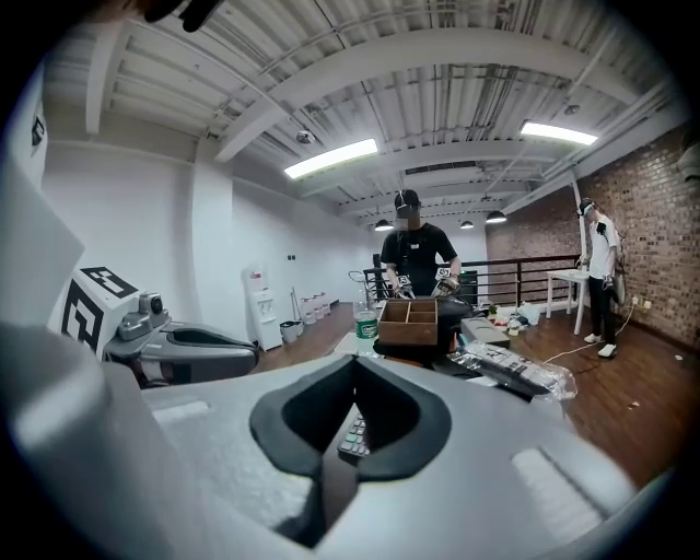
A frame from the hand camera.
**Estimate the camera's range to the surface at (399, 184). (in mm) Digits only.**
3799

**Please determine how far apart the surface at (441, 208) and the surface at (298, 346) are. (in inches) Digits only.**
229

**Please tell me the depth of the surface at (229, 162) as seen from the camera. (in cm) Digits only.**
167

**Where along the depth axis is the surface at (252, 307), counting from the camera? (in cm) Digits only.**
221

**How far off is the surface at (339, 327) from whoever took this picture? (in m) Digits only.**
3.01

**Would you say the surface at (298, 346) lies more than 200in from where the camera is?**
No

